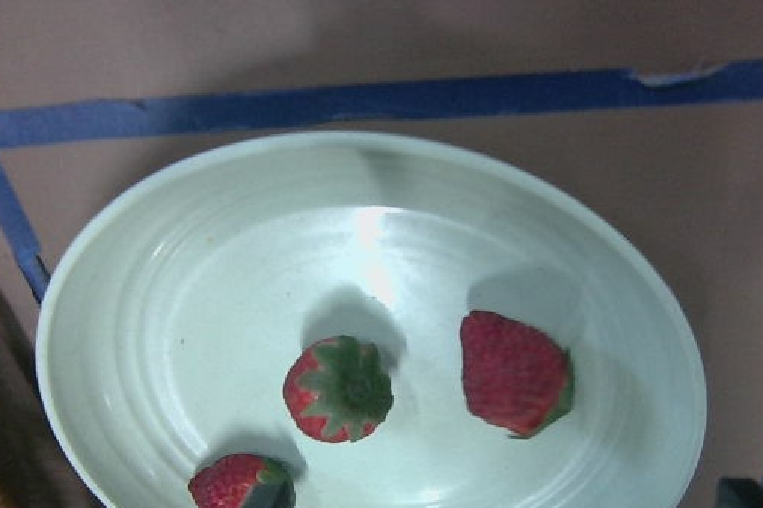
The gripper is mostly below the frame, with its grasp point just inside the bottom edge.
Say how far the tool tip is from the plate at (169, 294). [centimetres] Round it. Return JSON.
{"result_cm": 11}
